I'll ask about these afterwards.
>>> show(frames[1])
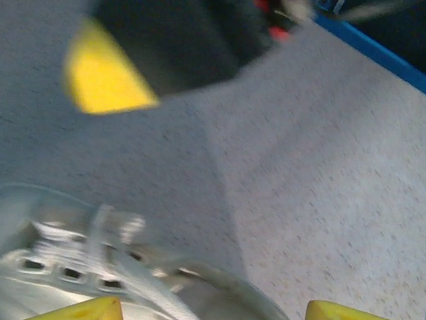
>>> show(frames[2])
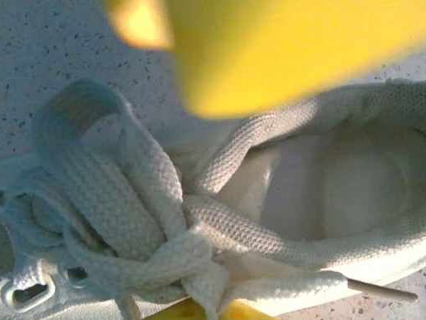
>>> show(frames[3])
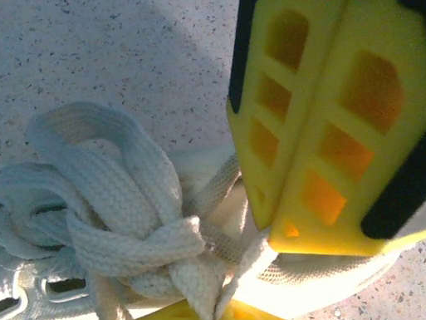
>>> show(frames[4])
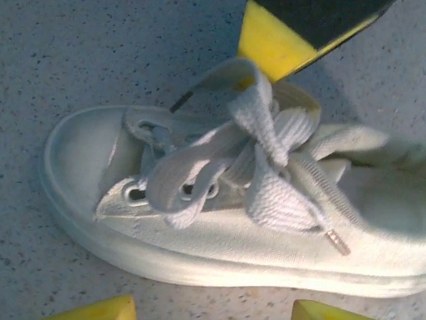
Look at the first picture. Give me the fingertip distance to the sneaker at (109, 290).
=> 11.4 centimetres.
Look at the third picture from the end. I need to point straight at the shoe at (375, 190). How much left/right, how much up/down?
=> 6.7 centimetres to the right, 1.4 centimetres up.
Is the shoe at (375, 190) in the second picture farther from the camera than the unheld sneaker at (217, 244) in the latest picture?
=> No.
